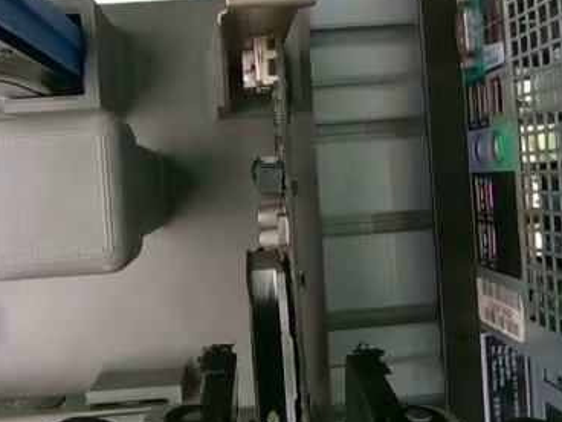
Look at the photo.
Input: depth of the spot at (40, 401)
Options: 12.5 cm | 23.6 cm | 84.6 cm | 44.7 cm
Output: 23.6 cm
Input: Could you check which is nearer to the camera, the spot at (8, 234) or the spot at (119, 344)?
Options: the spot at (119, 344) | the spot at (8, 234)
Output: the spot at (8, 234)
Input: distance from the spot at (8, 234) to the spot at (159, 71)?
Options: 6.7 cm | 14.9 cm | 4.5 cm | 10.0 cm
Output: 14.9 cm
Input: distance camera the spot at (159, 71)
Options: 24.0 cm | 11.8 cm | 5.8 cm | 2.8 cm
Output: 24.0 cm
